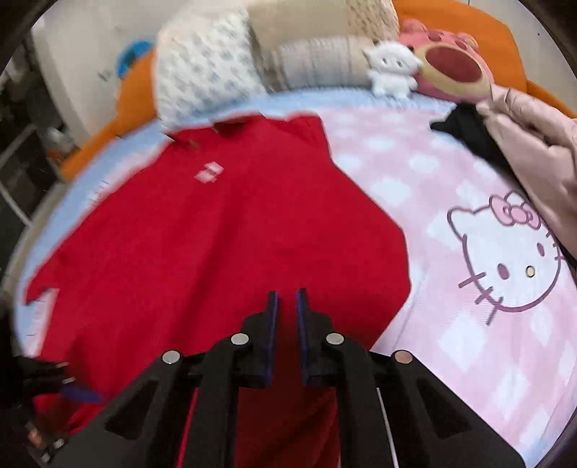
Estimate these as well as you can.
Measured in 3D, the distance from the surface at <439, 282> to the surface at <349, 113> is 36.4 cm.
Of the surface at <313, 206> and the surface at <165, 187>, the lower depth value goes to the surface at <313, 206>.
In camera coordinates, the surface at <349, 113> has a depth of 36.9 cm.
Of the surface at <270, 364> and the surface at <224, 302>, the camera is closer to the surface at <270, 364>.
Of the surface at <439, 282> and the surface at <276, 404>, the one in front from the camera's view is the surface at <276, 404>.
